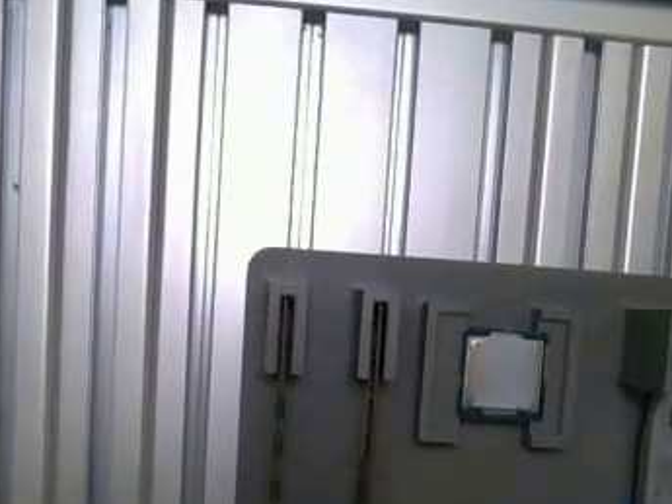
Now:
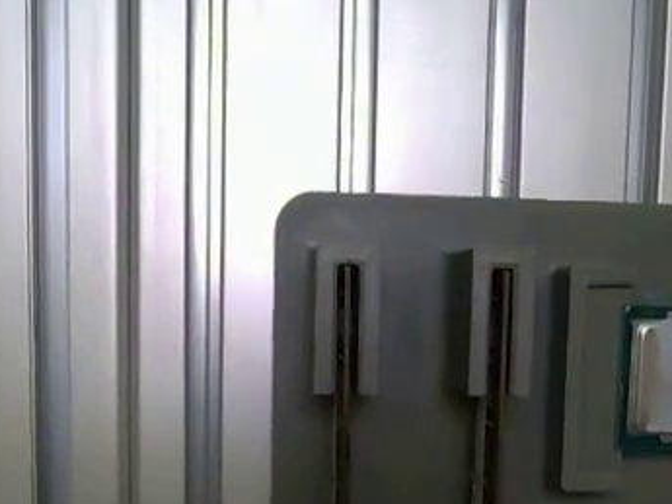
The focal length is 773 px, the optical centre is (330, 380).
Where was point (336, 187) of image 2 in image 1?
[286, 244]
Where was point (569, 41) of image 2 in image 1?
[439, 156]
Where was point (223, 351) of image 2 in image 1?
[210, 345]
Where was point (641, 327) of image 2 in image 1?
[472, 341]
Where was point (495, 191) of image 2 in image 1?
[387, 250]
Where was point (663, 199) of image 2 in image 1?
[497, 258]
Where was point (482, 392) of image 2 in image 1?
[366, 376]
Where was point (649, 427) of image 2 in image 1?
[475, 404]
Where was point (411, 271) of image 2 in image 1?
[329, 300]
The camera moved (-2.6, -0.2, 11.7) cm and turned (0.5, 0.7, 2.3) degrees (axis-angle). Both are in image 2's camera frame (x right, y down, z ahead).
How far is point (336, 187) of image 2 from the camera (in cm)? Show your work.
In image 1: (286, 244)
Lens distortion: small
Without the rotation = (286, 244) rotated by (-0.5, -0.7, -2.3) degrees = (271, 253)
Shift in y = 253 - 187 = 66 px
Pixels from centre = 253 - 380 = -127 px
Depth = (focal length · move down - pixels from centre · move ahead) / shift = (773 · (-0.2) - (-127) · 11.7) / 66 = (-154.6 - (-1485.9)) / 66 = 1331.3 / 66 = 20.2 cm
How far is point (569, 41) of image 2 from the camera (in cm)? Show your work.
In image 1: (439, 156)
Lens distortion: small
Without the rotation = (439, 156) rotated by (-0.5, -0.7, -2.3) degrees = (420, 160)
Shift in x = 420 - 569 = -149 px
Pixels from centre = 420 - 330 = 90 px
Depth = (focal length · move right - pixels from centre · move ahead) / shift = (773 · (-2.6) - 90 · 11.7) / (-149) = (-2009.8 - 1053) / (-149) = -3062.8 / (-149) = 20.6 cm
